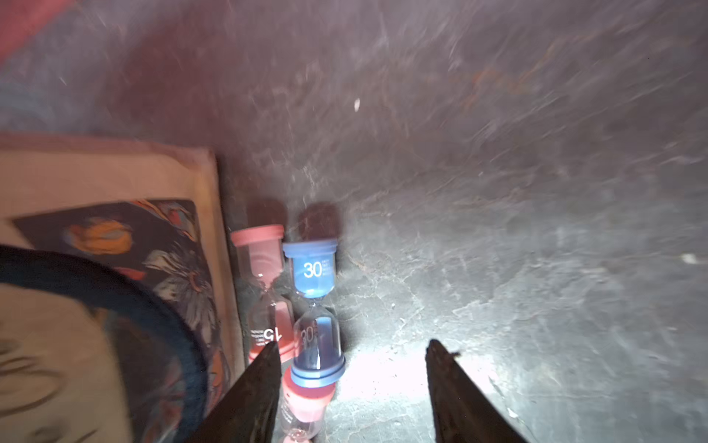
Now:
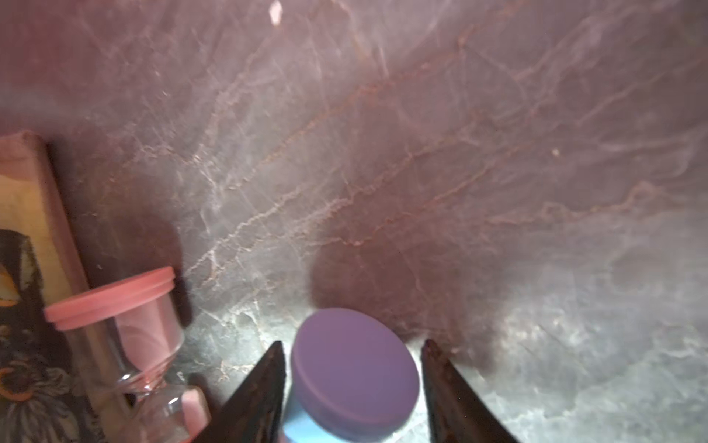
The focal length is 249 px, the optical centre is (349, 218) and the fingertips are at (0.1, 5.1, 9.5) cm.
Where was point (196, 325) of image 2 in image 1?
[287, 263]
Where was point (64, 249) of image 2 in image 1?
[216, 214]
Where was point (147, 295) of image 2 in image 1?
[271, 235]
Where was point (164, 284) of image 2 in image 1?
[278, 232]
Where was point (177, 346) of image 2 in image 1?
[282, 268]
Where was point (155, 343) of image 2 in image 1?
[274, 263]
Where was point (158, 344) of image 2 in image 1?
[275, 262]
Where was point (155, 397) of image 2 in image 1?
[268, 296]
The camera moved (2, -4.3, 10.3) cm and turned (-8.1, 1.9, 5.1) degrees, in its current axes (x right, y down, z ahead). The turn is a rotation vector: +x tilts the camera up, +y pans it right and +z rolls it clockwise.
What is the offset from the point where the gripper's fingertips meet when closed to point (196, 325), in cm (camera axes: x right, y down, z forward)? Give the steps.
Same point in image 1: (287, 263)
Lens distortion: small
With the camera's turn undone = (287, 263) rotated by (8.1, -1.9, -5.1) degrees = (282, 233)
Parallax in y = 233 - 325 = -92 px
Pixels from centre = 233 - 218 = 15 px
Depth = (focal length * move down - pixels from centre * move ahead) / parallax = (249 * (-4.3) - 15 * 10.3) / (-92) = (-1070.7 - 154.5) / (-92) = -1225.2 / (-92) = 13.3 cm
Right of the camera ~ -8.2 cm
Down from the camera ~ 5.4 cm
From the fingertips = (right, down, depth) - fingertips = (-8.2, 5.4, 13.3) - (0.1, 5.1, 9.5) = (-8.3, 0.3, 3.8) cm
Between the fingers? no
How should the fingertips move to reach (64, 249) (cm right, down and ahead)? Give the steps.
Same point in image 1: (216, 214)
Lens distortion: small
With the camera's turn undone = (216, 214) rotated by (8.1, -1.9, -5.1) degrees = (203, 191)
Parallax in x = 203 - 64 = 139 px
Pixels from centre = 203 - 349 = -146 px
Depth = (focal length * move right - pixels from centre * move ahead) / parallax = (249 * 2 - (-146) * 10.3) / 139 = (498 - (-1503.8)) / 139 = 2001.8 / 139 = 14.4 cm
Right of the camera ~ -16.6 cm
Down from the camera ~ 1.7 cm
From the fingertips = (right, down, depth) - fingertips = (-16.6, 1.7, 14.4) - (0.1, 5.1, 9.5) = (-16.7, -3.4, 4.9) cm
Between the fingers? no
